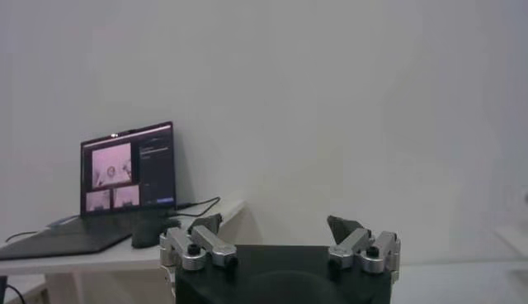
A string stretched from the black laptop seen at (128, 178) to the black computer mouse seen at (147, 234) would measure 39 centimetres.
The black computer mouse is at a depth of 50 centimetres.
